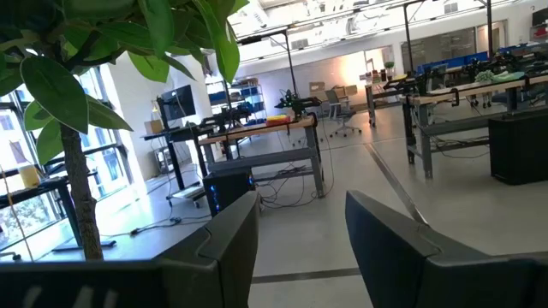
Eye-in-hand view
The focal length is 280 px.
For the log: distance between the surface at (x=512, y=101) and the surface at (x=150, y=130)?
=> 408 cm
Which one is less deep in the scene, the surface at (x=378, y=41) or the surface at (x=150, y=130)?
=> the surface at (x=150, y=130)
What depth would a depth sensor at the camera report for the surface at (x=356, y=106)?
=> 544 cm
